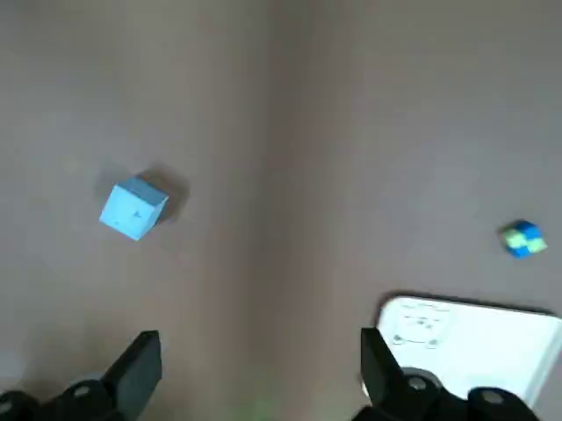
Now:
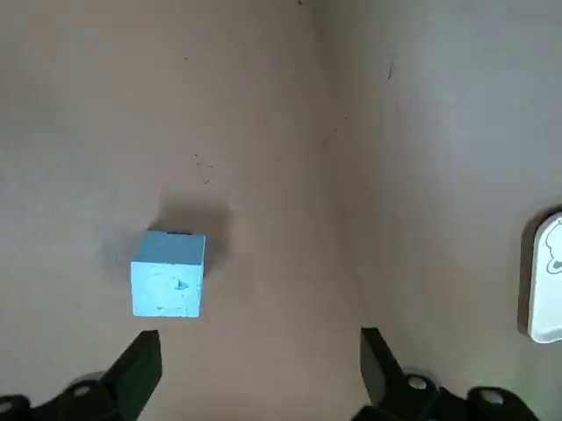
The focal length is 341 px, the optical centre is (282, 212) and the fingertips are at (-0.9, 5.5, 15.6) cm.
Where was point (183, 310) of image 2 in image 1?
[130, 231]
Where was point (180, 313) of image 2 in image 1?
[127, 232]
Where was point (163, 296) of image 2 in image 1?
[123, 217]
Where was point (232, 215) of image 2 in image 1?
[191, 191]
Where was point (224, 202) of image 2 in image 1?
[189, 180]
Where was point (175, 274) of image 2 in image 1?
[138, 206]
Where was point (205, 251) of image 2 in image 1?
[163, 205]
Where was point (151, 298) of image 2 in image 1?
[115, 214]
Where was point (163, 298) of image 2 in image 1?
[122, 218]
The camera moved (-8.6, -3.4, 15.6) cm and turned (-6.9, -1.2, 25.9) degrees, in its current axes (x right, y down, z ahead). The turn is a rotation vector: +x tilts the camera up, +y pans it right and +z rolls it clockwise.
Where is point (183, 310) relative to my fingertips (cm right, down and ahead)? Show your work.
In image 1: (130, 231)
Lens distortion: small
With the camera's turn undone = (130, 231) rotated by (6.9, 1.2, -25.9) degrees = (154, 253)
Shift in y = 253 - 310 = -57 px
Pixels from centre = 253 - 212 = 41 px
Depth = (focal length · move down - pixels from centre · move ahead) / shift = (341 · (-3.4) - 41 · 15.6) / (-57) = (-1159.4 - 639.6) / (-57) = -1799 / (-57) = 31.6 cm
Right of the camera = (x - centre x) · depth / focal length = (183 - 282) · 31.6 / 341 = -9.2 cm
Down from the camera = (y - centre y) · depth / focal length = (310 - 212) · 31.6 / 341 = 9.1 cm
Offset = (right, down, depth) - fingertips = (-9.2, 9.1, 31.6) - (-0.9, 5.5, 15.6) = (-8.3, 3.6, 16.0) cm
Between the fingers? no
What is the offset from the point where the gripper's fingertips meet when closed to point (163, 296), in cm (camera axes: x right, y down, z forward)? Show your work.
In image 1: (123, 217)
Lens distortion: small
With the camera's turn undone = (123, 217) rotated by (6.9, 1.2, -25.9) degrees = (141, 244)
Shift in y = 244 - 296 = -52 px
Pixels from centre = 244 - 212 = 32 px
Depth = (focal length · move down - pixels from centre · move ahead) / shift = (341 · (-3.4) - 32 · 15.6) / (-52) = (-1159.4 - 499.2) / (-52) = -1658.6 / (-52) = 31.9 cm
Right of the camera = (x - centre x) · depth / focal length = (163 - 282) · 31.9 / 341 = -11.1 cm
Down from the camera = (y - centre y) · depth / focal length = (296 - 212) · 31.9 / 341 = 7.9 cm
Offset = (right, down, depth) - fingertips = (-11.1, 7.9, 31.9) - (-0.9, 5.5, 15.6) = (-10.2, 2.4, 16.3) cm
Between the fingers? no
